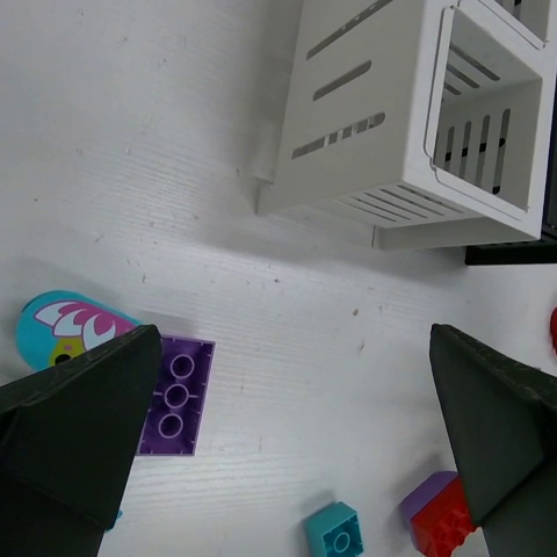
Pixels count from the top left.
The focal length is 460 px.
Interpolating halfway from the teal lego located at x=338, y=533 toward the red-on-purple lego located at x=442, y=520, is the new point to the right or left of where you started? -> right
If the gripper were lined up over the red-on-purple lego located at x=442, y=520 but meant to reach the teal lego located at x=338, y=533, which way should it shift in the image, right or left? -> left
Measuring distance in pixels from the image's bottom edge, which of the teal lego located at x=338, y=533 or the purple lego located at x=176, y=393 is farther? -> the purple lego
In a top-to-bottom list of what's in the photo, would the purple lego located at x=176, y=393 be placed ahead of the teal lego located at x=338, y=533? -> yes
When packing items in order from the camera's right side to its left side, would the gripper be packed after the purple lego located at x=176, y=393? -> no
